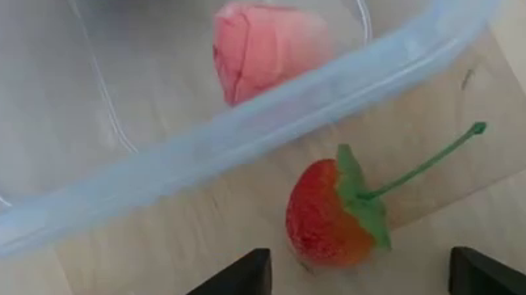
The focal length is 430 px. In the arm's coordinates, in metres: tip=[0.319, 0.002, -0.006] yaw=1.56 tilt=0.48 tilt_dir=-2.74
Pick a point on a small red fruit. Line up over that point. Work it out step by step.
Small red fruit: pixel (336, 214)
Spot straight below the gripper: (360, 264)
Offset right in the image: about -0.003 m
Offset up in the image: about 0.013 m
Image right, in the arm's axes = (cos(yaw), sin(yaw)) = (cos(1.56), sin(1.56)) = (0.011, 1.000)
Image up, in the arm's axes = (-sin(yaw), cos(yaw)) = (-1.000, 0.011)
Move = offset right * image right + offset up * image up = -0.003 * (0.011, 1.000) + 0.013 * (-1.000, 0.011) = (-0.013, -0.003) m
Goal = tip + move = (0.319, 0.002) + (-0.013, -0.003) = (0.306, -0.001) m
Length of the move = sqrt((-0.013)^2 + (-0.003)^2) = 0.013 m
Lined up before moving (within 0.02 m)? 0.013 < 0.02, so yes
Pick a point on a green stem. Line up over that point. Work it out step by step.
Green stem: pixel (479, 126)
Spot straight below the gripper: (360, 264)
Offset right in the image: about 0.031 m
Offset up in the image: about 0.035 m
Image right, in the arm's axes = (cos(yaw), sin(yaw)) = (cos(1.56), sin(1.56)) = (0.011, 1.000)
Image up, in the arm's axes = (-sin(yaw), cos(yaw)) = (-1.000, 0.011)
Move = offset right * image right + offset up * image up = 0.031 * (0.011, 1.000) + 0.035 * (-1.000, 0.011) = (-0.035, 0.031) m
Goal = tip + move = (0.319, 0.002) + (-0.035, 0.031) = (0.284, 0.033) m
Length of the move = sqrt((-0.035)^2 + 0.031^2) = 0.047 m
Lined up before moving (within 0.02 m)? 0.047 >= 0.02, so no
